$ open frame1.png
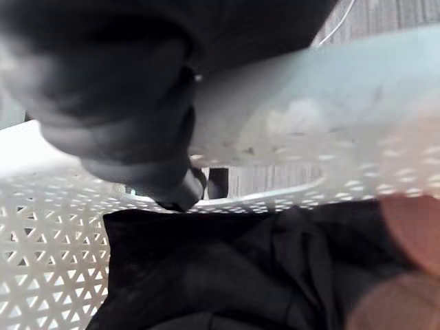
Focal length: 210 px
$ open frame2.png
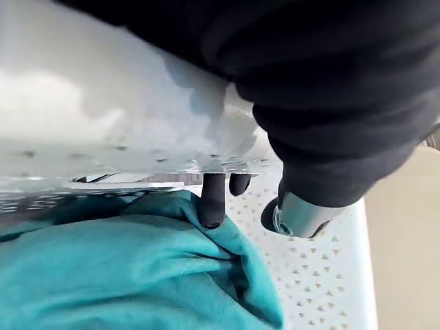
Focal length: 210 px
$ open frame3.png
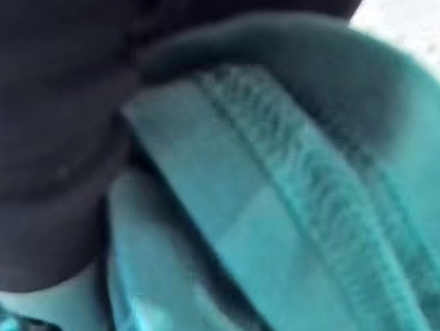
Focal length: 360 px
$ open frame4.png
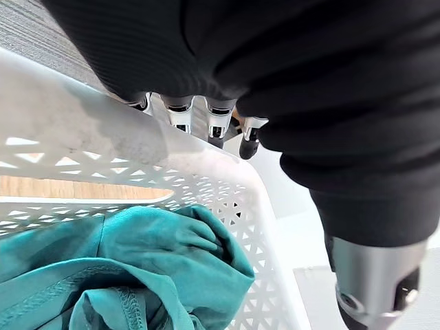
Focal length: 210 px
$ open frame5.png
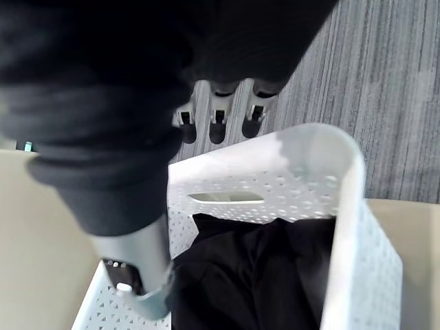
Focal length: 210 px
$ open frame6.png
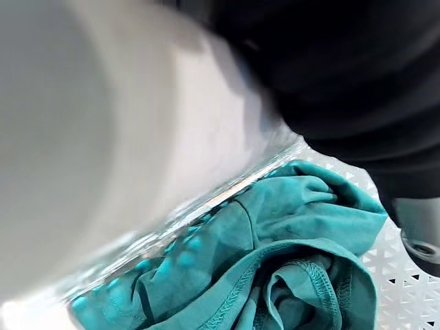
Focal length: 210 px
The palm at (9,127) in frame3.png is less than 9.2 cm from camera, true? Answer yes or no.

Yes.

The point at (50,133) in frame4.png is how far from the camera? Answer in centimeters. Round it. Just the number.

6

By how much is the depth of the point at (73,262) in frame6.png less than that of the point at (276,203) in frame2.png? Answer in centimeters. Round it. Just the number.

5

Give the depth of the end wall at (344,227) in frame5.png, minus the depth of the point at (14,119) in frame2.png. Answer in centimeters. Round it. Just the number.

9

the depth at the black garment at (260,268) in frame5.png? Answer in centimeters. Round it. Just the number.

19

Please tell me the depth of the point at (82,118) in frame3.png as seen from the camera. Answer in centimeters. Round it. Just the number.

6

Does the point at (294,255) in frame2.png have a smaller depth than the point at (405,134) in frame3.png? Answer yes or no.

No.

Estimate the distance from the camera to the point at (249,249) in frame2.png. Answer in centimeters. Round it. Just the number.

14

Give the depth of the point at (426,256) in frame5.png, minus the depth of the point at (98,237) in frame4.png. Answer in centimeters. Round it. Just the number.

5

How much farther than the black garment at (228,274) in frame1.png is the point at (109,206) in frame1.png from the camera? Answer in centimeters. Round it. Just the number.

3

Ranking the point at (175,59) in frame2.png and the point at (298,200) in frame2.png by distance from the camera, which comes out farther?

point at (298,200) in frame2.png

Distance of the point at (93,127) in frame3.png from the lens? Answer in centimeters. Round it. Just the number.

7

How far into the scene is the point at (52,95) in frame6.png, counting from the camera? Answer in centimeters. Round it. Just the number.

4

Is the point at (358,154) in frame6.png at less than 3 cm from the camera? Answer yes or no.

No.

